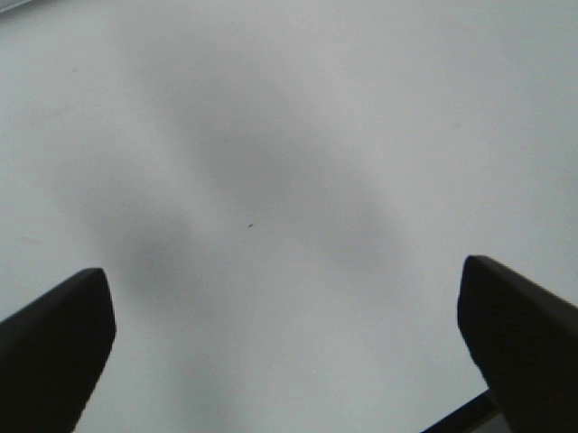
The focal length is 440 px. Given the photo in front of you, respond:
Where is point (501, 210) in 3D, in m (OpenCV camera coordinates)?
(0.138, 0.009, 0.289)

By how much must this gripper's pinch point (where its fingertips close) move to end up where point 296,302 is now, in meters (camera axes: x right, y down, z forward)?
(0.006, 0.030, 0.141)

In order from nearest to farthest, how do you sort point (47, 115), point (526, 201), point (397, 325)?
point (47, 115), point (397, 325), point (526, 201)

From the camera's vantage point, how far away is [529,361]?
9.3 cm

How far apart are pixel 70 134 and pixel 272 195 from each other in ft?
0.380

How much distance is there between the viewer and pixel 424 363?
273mm

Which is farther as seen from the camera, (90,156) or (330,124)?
(330,124)

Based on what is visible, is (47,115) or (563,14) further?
(563,14)

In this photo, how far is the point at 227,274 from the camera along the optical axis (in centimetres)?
25.6

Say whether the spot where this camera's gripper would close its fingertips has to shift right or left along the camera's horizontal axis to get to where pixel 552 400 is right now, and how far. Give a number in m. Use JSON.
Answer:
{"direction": "right", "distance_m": 0.050}

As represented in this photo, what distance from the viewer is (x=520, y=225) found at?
29.1cm

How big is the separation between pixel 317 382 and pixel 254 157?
0.136 meters

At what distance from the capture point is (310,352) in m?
0.261

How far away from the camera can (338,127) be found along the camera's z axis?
0.896ft

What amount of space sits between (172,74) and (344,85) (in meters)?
0.103

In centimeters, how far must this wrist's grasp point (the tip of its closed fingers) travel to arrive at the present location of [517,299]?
5.6

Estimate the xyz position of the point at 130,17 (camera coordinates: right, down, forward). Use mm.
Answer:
(-89, -102, 256)

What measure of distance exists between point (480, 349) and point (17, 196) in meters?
0.233

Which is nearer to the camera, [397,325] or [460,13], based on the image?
[397,325]

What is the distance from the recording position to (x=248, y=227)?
259mm

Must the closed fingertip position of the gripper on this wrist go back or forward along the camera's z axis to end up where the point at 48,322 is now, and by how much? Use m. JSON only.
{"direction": "back", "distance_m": 0.029}

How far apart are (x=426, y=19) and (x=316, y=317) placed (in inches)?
7.90

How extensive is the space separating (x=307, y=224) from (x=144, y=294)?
0.100 meters

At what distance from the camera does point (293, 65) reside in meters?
0.271

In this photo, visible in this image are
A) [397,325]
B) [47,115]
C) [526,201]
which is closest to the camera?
[47,115]

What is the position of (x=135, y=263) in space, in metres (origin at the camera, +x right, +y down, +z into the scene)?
(-0.084, 0.037, 0.247)

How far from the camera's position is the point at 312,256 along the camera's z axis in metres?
0.265
